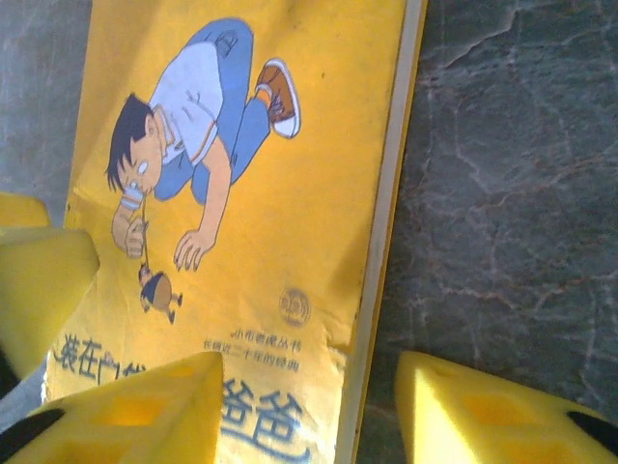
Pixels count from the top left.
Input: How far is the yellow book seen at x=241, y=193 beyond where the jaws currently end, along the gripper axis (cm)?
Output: 3 centimeters
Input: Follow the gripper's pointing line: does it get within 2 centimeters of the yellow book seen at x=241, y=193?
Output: nope
